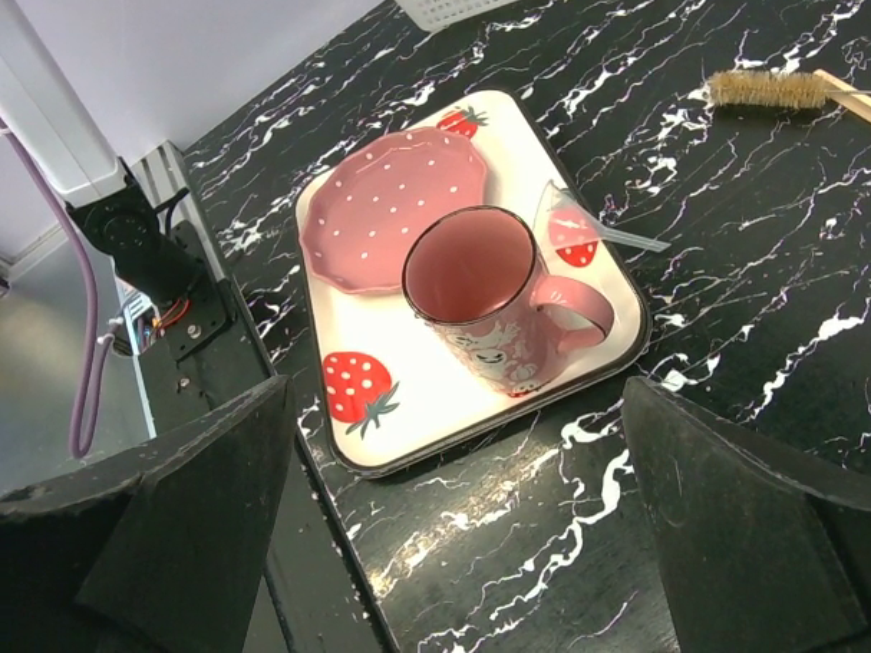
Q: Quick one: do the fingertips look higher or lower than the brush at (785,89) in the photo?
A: lower
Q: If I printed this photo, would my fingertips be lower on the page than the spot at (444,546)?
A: no
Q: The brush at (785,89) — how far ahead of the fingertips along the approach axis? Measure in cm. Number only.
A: 34.7
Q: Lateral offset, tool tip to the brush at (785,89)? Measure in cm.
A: right by 26.3
